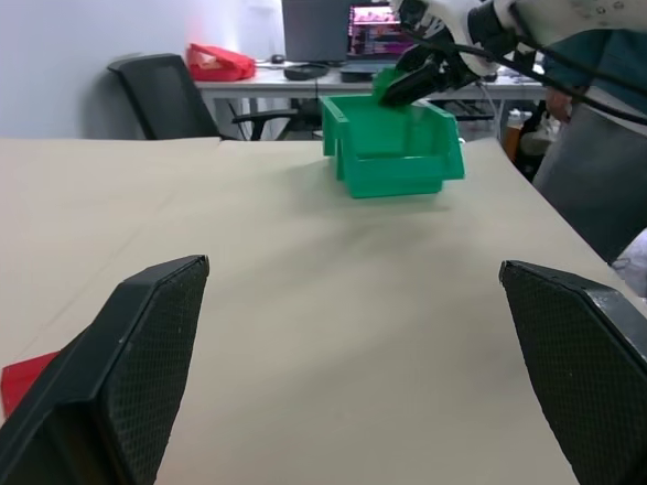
The block near (380, 82) sits 51.7 cm from the camera.
Along the camera's viewing axis, the spot at (341, 407) is 23.3 cm out.
The depth at the spot at (165, 286) is 7.6 cm.
